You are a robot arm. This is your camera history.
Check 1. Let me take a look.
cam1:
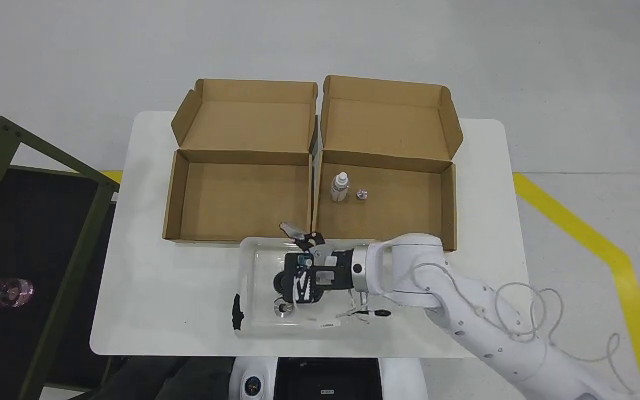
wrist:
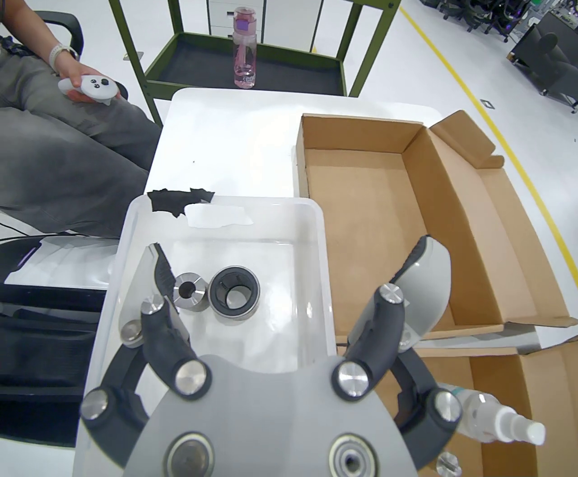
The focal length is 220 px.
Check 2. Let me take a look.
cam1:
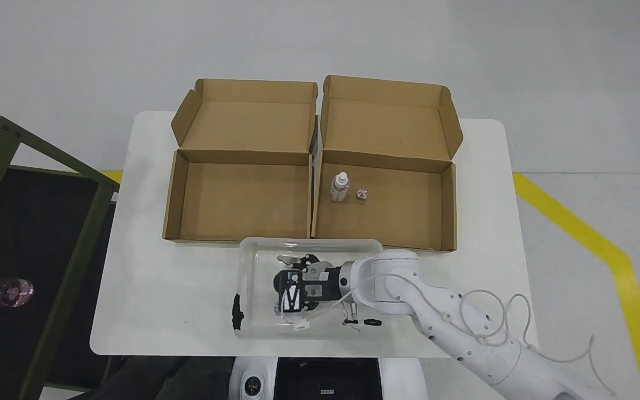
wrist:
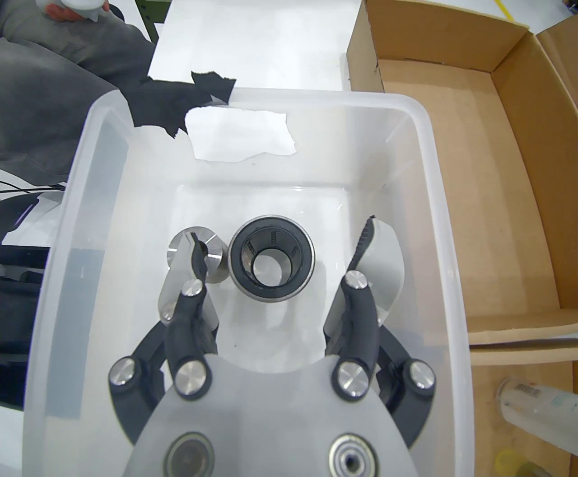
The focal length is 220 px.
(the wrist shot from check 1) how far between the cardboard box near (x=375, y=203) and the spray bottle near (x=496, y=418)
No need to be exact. The distance separating the cardboard box near (x=375, y=203) and the spray bottle near (x=496, y=418) is roughly 28 cm.
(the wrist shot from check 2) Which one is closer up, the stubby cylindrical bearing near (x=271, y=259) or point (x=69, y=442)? Of the stubby cylindrical bearing near (x=271, y=259) and point (x=69, y=442), the one in front from the camera's view is point (x=69, y=442).
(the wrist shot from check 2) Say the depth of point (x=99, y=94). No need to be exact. The camera is separated from point (x=99, y=94) by 33 cm.
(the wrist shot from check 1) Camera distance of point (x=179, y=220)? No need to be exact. Point (x=179, y=220) lies at roughly 26 cm from the camera.
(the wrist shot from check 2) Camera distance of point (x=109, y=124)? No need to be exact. The camera is separated from point (x=109, y=124) by 12 cm.
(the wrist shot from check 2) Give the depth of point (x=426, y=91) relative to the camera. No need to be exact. The camera's distance to point (x=426, y=91) comes out to 25 cm.
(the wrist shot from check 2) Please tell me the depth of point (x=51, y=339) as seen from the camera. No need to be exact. Point (x=51, y=339) appears at a camera distance of 9 cm.
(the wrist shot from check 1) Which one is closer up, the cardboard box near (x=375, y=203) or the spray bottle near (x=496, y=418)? Measured from the camera, the closer of the cardboard box near (x=375, y=203) and the spray bottle near (x=496, y=418) is the spray bottle.
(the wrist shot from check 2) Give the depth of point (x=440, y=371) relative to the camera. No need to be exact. The distance between the lens and point (x=440, y=371) is 10 cm.
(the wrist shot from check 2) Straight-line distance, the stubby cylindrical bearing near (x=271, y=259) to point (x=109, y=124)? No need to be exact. The stubby cylindrical bearing near (x=271, y=259) and point (x=109, y=124) sit about 15 cm from each other.
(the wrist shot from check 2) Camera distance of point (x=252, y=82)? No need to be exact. The scene depth at point (x=252, y=82) is 25 cm.
